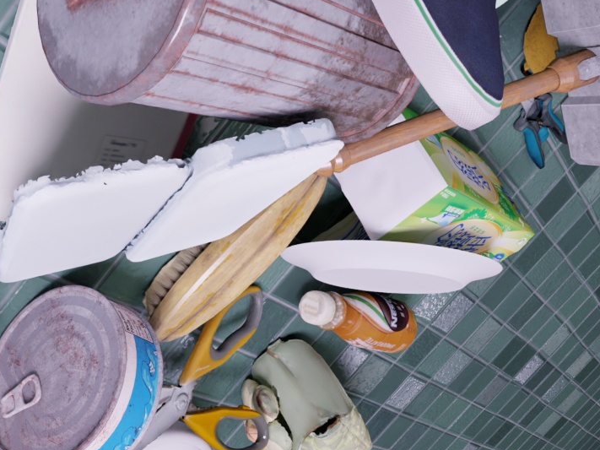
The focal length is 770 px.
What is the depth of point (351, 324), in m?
0.769
